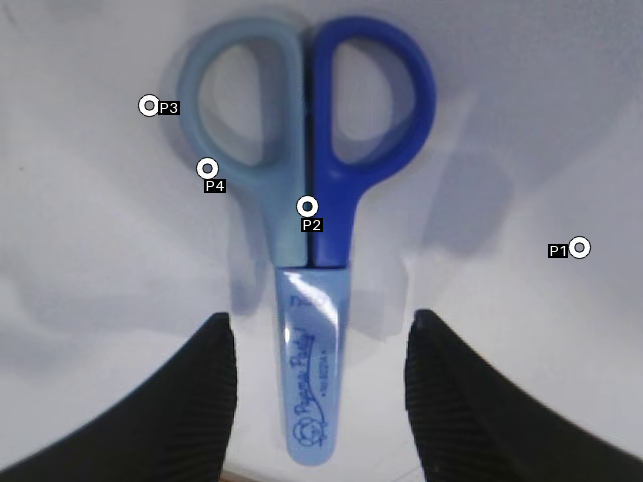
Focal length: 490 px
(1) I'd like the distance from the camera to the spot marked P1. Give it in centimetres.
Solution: 12.1
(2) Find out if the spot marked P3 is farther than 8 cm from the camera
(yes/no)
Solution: yes
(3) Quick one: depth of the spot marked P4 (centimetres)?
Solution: 11.0
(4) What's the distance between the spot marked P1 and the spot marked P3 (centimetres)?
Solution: 10.5
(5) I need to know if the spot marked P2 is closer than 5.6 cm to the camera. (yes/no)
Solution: no
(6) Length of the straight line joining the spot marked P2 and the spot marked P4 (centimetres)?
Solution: 2.4
